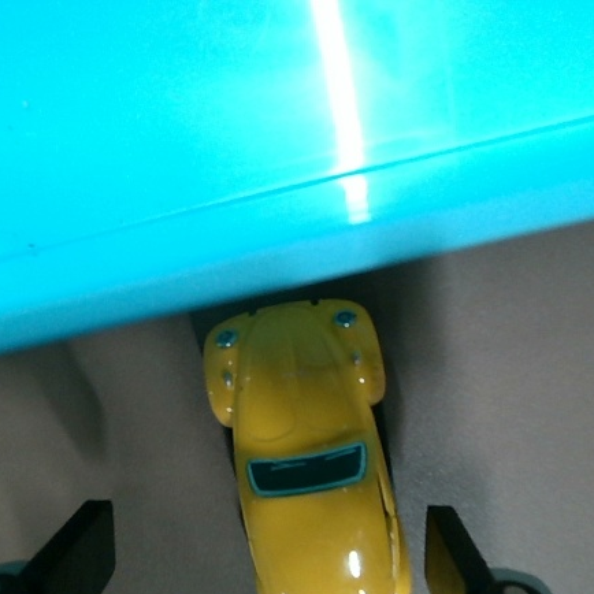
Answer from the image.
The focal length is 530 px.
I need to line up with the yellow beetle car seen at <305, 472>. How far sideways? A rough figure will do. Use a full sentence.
With respect to the gripper tips, the lateral displacement of the yellow beetle car seen at <305, 472> is 1 centimeter to the right.
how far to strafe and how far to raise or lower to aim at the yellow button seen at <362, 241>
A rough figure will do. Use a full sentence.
I don't see the yellow button anywhere in the frame.
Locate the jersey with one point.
I can't tell, because I don't see any jersey.
